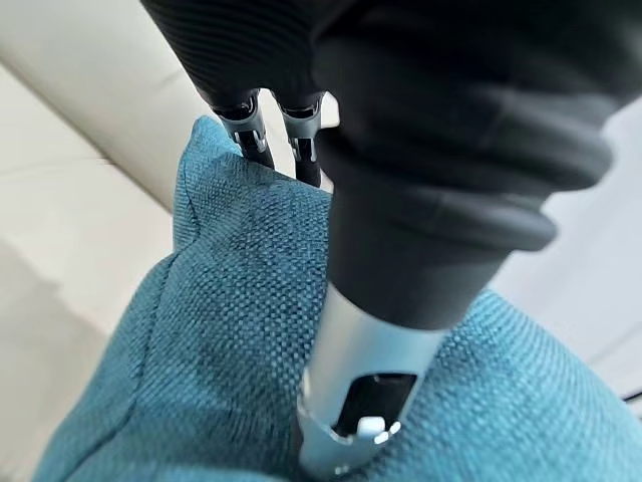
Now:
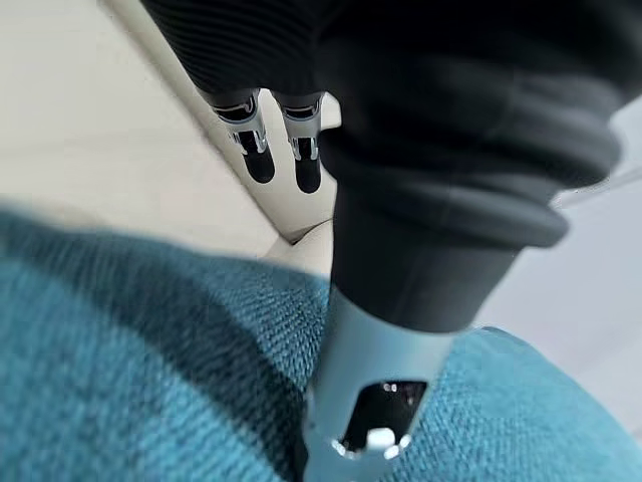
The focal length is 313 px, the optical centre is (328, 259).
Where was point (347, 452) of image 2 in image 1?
moved
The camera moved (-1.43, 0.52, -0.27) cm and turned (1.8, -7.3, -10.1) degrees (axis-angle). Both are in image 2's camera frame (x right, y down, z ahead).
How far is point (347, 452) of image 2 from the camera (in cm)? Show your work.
Same point in image 1: it moved, so can't triangulate
Depth by eye ≈ 6.8 cm
